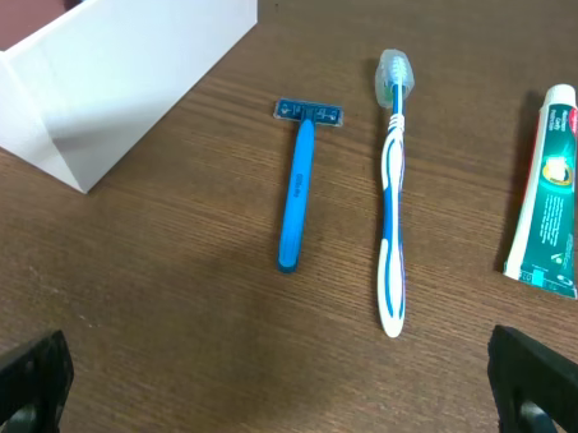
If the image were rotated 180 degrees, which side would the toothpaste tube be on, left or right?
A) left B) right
A
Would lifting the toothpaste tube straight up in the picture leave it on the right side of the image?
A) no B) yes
B
